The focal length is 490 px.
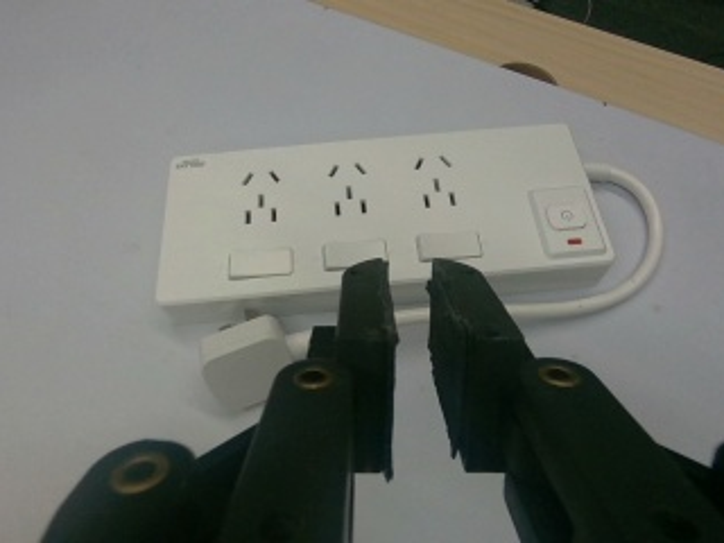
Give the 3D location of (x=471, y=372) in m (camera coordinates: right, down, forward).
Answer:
(0.017, 0.015, 0.076)

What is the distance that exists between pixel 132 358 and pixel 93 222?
0.09 m

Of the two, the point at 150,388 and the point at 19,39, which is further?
the point at 19,39

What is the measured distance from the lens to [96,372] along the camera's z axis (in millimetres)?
233

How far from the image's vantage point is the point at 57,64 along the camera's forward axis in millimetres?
333

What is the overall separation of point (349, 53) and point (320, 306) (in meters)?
0.19

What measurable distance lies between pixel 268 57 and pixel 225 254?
167 millimetres

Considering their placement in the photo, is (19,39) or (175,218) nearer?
(175,218)

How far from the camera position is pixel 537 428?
0.06 meters

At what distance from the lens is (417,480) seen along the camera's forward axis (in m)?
0.21

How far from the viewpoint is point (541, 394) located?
0.07 metres

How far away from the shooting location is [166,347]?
23.8cm

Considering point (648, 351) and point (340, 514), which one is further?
point (648, 351)

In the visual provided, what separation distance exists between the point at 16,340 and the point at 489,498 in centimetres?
23.4

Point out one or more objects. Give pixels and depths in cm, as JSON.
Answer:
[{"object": "strip", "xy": [385, 216], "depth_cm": 23.9}]

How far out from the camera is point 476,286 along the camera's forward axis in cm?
9.4

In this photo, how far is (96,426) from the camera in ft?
0.73

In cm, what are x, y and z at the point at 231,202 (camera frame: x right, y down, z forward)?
(-6.5, -3.4, 24.6)
